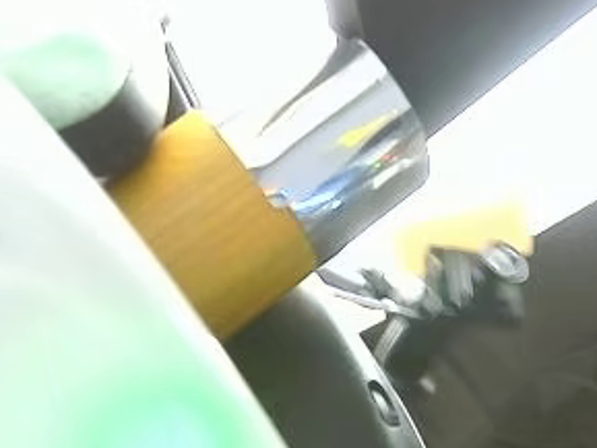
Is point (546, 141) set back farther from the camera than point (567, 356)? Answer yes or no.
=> no
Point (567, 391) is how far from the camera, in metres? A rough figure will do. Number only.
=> 2.0
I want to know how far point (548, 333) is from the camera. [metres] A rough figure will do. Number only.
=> 2.0
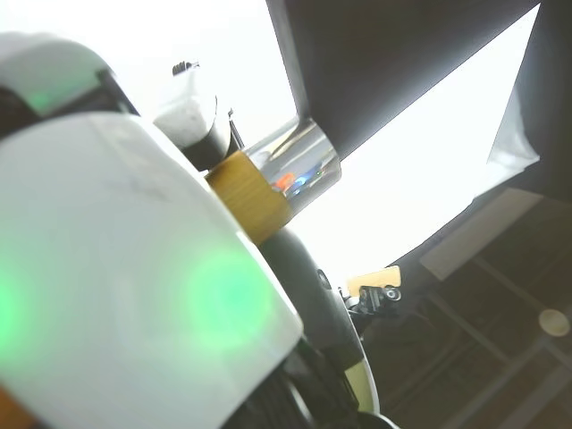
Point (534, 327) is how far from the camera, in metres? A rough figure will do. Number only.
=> 1.8
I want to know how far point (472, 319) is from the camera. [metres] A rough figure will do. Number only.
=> 1.9
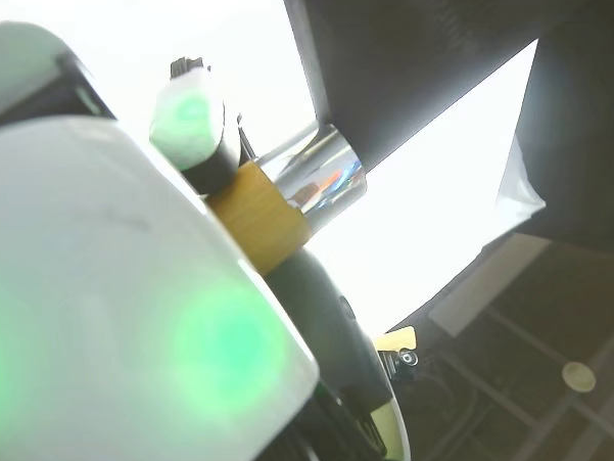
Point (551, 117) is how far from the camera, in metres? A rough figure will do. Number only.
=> 0.6
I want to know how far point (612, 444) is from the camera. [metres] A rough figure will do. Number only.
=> 1.5
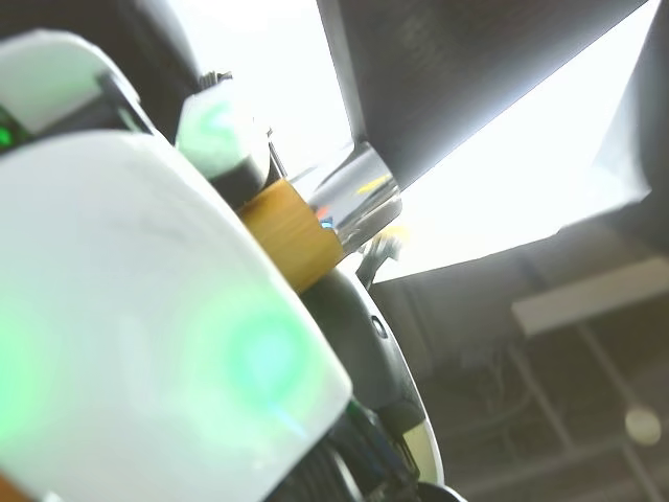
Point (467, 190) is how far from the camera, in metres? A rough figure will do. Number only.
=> 0.6
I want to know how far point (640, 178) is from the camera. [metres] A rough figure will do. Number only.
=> 0.6
